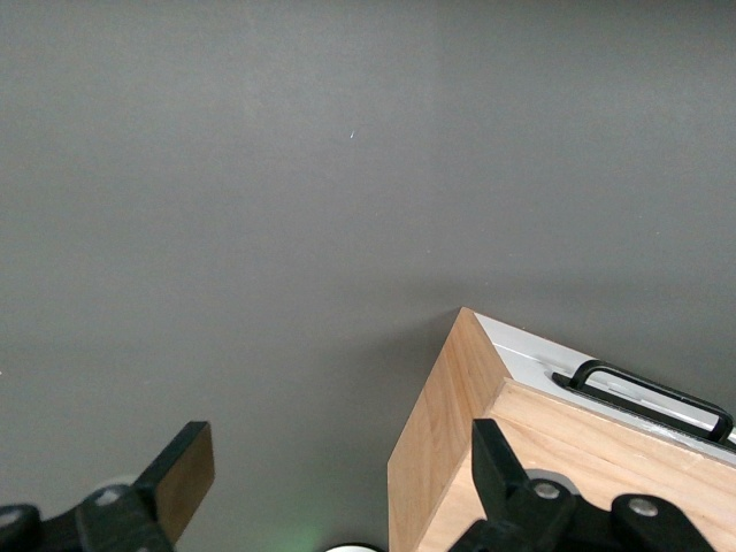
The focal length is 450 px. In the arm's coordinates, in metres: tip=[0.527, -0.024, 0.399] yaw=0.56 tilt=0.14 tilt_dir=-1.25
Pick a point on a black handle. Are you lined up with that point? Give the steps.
Black handle: at (573, 385)
Spot straight below the gripper: (373, 258)
Offset right in the image ~ 0.193 m
Offset up in the image ~ -0.099 m
Image right, in the arm's axes = (cos(yaw), sin(yaw)) = (cos(0.56), sin(0.56)) = (0.847, 0.531)
Image up, in the arm's axes = (-sin(yaw), cos(yaw)) = (-0.531, 0.847)
Move = offset right * image right + offset up * image up = 0.193 * (0.847, 0.531) + (-0.099) * (-0.531, 0.847) = (0.216, 0.019) m
Target = tip + move = (0.527, -0.024) + (0.216, 0.019) = (0.743, -0.005) m
Distance to move = sqrt(0.216**2 + 0.019**2) = 0.217 m
Lined up (within 0.02 m)? 0.217 >= 0.02, so no
